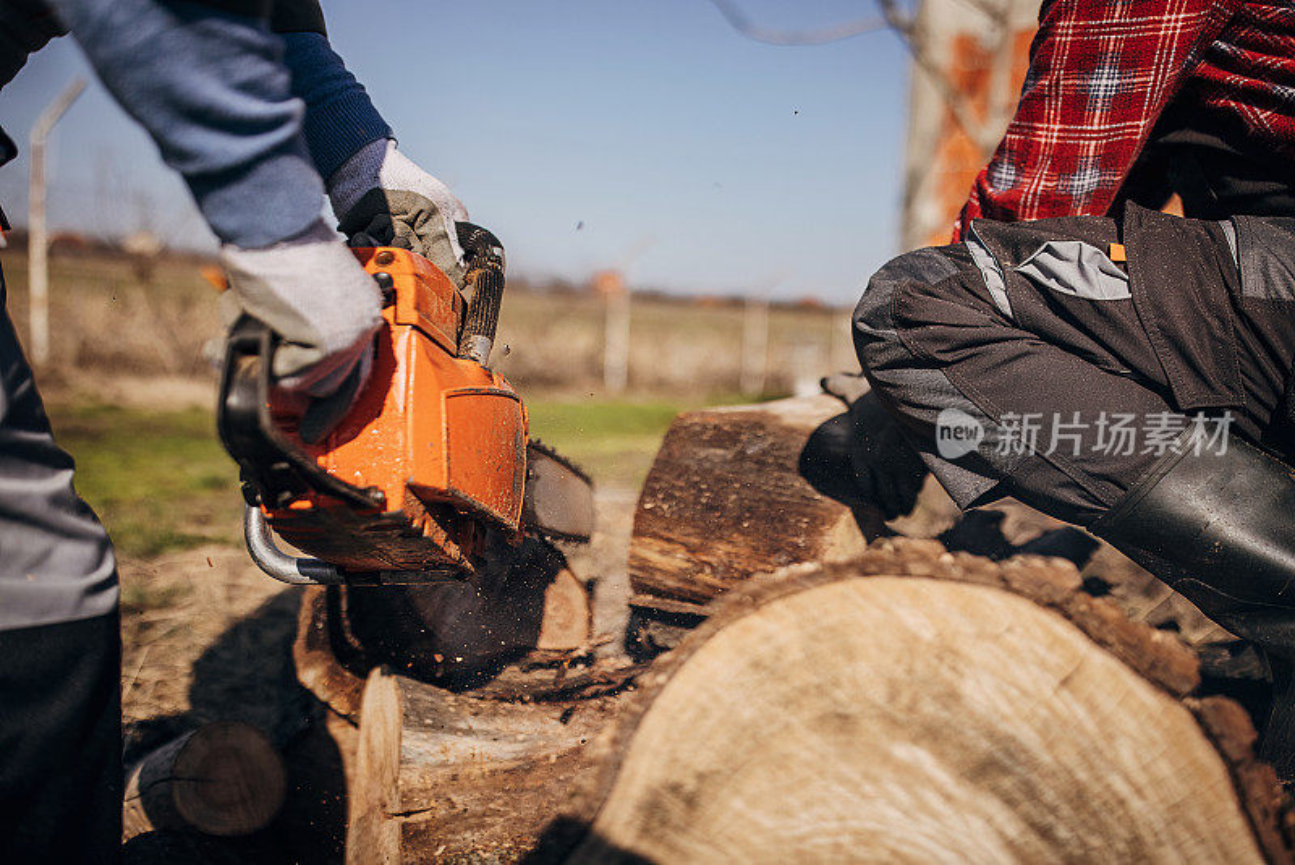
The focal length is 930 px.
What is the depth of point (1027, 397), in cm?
84.5
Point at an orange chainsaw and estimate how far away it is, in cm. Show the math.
Position in the image: (399, 441)
Edges: (246, 538), (505, 379)
Size in pixels = sqrt((505 - 246)**2 + (538 - 379)**2) = 304 px
Real size ~ 24.5 cm
Depth = focal length * real size / size in pixels = 930 * 24.5 / 304 = 75.0 cm
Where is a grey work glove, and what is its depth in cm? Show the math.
Position in the image: (311, 319)
Edges: (285, 242), (340, 417)
Size in pixels = sqrt((340 - 285)**2 + (417 - 242)**2) = 183 px
Real size ~ 12.7 cm
Depth = focal length * real size / size in pixels = 930 * 12.7 / 183 = 64.5 cm
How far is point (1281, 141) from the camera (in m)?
0.83
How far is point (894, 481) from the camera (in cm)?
106.7
